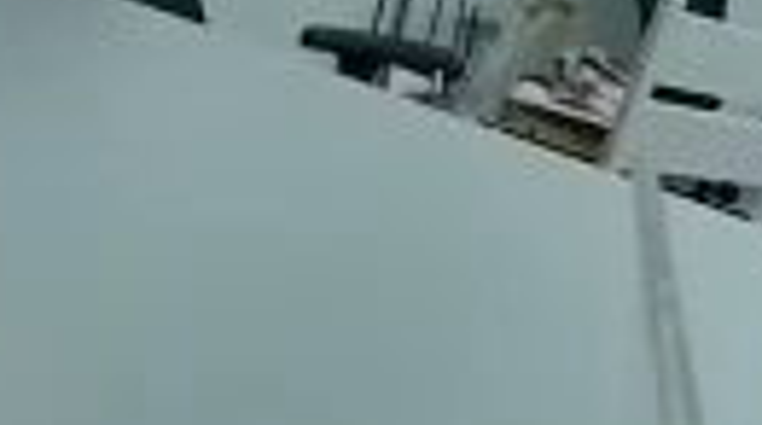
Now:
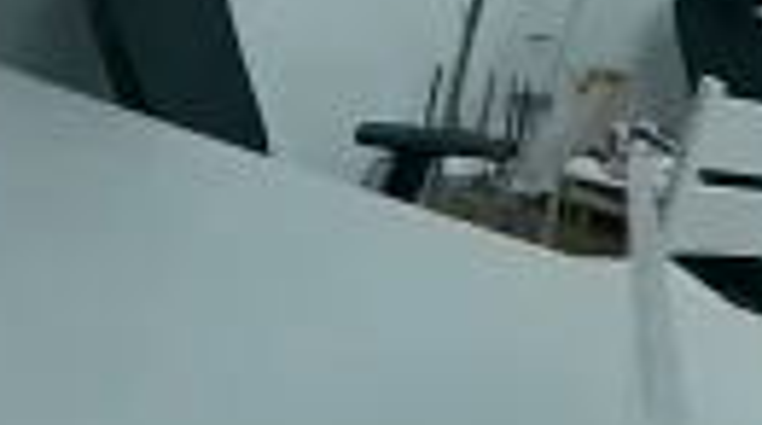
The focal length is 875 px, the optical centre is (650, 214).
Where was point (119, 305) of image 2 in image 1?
[49, 149]
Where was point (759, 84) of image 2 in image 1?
[715, 10]
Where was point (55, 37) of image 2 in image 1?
out of view
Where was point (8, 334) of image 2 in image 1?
out of view
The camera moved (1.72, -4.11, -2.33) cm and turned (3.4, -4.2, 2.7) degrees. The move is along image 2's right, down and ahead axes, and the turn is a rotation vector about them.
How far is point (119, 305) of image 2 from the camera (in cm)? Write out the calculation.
Match in image 1: (49, 149)
Lens distortion: too large to triangulate
Estimated depth ≈ 39.9 cm
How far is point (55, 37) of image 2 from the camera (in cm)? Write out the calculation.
Match in image 1: out of view, so can't triangulate
Estimated depth ≈ 95.7 cm
